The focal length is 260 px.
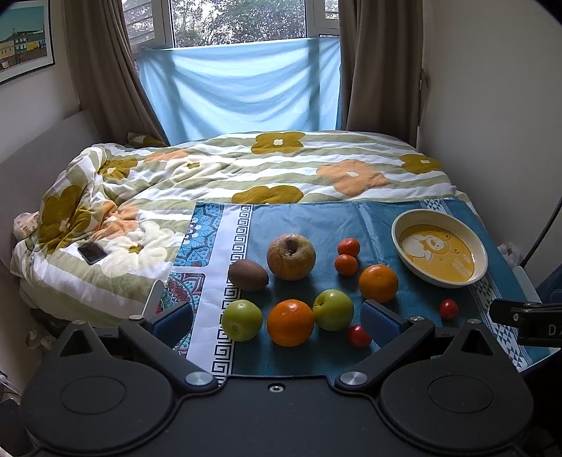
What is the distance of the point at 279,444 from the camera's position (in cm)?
4.1

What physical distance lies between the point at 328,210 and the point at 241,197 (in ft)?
1.608

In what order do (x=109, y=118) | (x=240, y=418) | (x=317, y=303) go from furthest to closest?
(x=109, y=118)
(x=317, y=303)
(x=240, y=418)

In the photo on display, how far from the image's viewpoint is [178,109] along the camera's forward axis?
1526 mm

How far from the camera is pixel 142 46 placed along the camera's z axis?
118.3cm

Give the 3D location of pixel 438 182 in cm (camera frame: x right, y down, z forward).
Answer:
(67.8, -25.8, 92.7)

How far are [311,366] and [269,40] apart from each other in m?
1.711

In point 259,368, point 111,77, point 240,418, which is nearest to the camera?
point 240,418

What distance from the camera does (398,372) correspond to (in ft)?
0.198

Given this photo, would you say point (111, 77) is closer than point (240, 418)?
No

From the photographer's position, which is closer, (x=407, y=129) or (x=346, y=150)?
(x=346, y=150)

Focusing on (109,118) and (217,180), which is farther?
(109,118)

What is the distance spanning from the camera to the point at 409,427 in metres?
0.040

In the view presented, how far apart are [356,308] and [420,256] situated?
0.563 feet

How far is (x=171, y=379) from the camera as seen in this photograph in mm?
62

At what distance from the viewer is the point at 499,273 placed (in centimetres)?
37.1

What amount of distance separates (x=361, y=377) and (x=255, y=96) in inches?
69.54

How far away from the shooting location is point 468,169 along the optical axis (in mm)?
1006

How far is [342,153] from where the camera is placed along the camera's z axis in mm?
1178

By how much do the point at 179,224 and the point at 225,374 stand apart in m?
0.675

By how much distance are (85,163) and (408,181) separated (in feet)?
4.490

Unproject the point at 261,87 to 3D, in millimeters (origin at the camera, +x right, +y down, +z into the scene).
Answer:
(-98, -1010, 1475)

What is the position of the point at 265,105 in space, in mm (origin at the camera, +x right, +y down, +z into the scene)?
(-77, -907, 1555)
